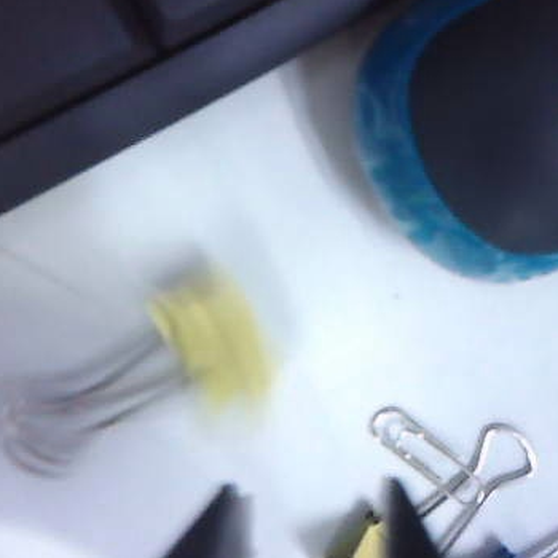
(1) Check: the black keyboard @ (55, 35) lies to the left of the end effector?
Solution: yes
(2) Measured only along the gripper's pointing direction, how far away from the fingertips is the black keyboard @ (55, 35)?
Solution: 43mm
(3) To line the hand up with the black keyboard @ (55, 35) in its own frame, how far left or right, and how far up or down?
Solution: left by 41mm; up by 49mm
